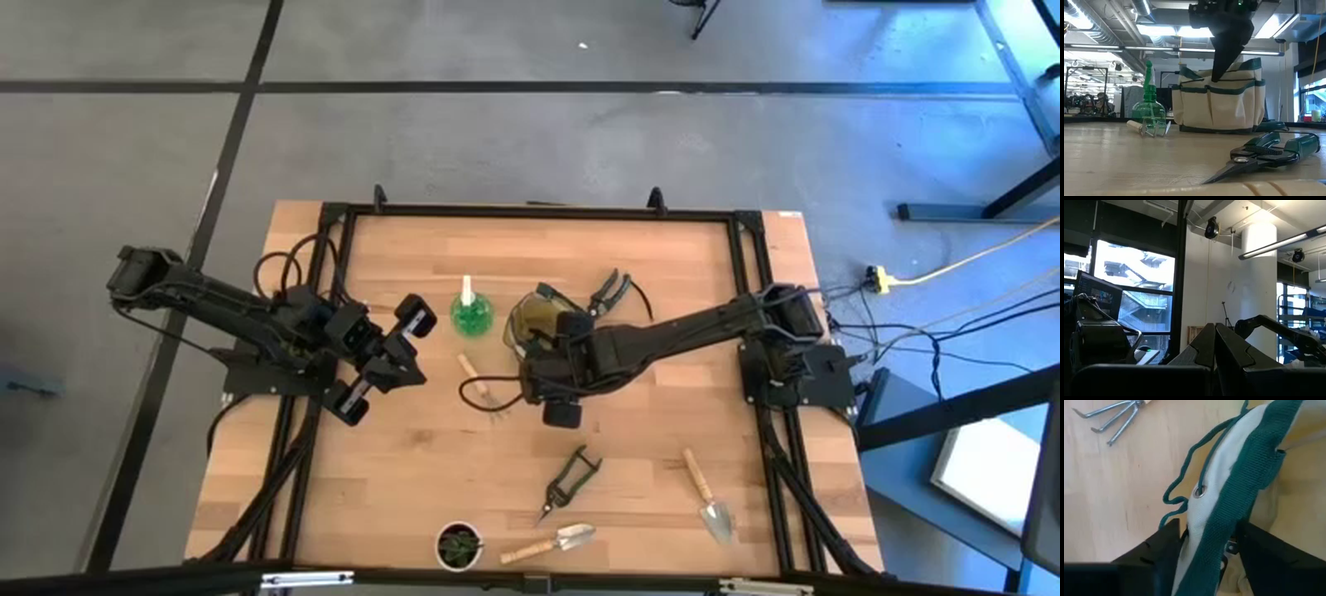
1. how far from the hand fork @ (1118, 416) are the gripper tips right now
The Euclidean distance from the gripper fingertips to the hand fork @ (1118, 416) is 158 mm.
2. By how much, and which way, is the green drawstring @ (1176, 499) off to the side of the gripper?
To be in line with the green drawstring @ (1176, 499), the fingertips should slide 30 mm left.
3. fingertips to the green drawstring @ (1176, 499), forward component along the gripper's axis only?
Along the gripper's pointing direction, the green drawstring @ (1176, 499) lies ahead of the fingertips by 95 mm.
